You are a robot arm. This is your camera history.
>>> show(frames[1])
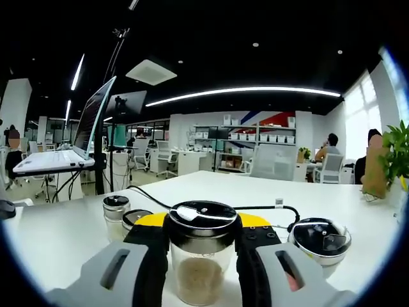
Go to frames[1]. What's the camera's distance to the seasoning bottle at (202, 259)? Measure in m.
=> 0.08 m, roughly.
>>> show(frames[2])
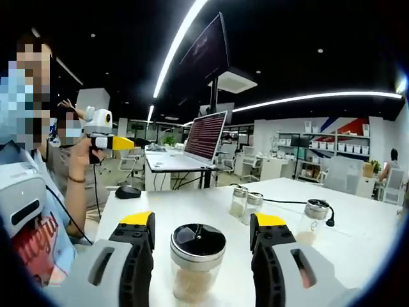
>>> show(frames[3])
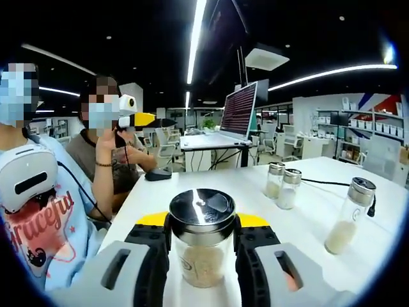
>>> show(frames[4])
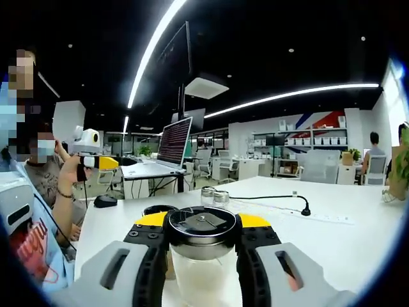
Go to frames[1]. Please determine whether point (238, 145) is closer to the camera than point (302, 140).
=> No.
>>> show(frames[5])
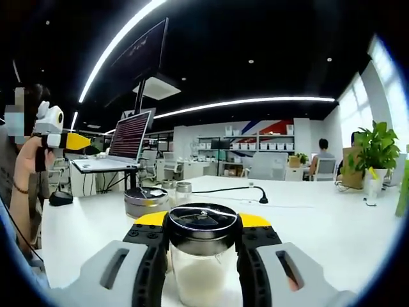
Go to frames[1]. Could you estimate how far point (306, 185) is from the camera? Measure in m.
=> Somewhere near 0.60 m.
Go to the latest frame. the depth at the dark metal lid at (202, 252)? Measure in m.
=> I'd say 0.07 m.
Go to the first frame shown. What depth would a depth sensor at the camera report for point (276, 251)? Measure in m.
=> Looks like 0.05 m.
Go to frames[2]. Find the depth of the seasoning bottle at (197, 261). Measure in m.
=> About 0.09 m from the camera.
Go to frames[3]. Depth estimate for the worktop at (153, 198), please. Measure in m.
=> 0.32 m, roughly.
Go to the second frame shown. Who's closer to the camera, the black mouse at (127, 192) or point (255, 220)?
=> Point (255, 220) is in front.
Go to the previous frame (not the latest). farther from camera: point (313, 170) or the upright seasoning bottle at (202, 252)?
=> Point (313, 170), it's more distant.
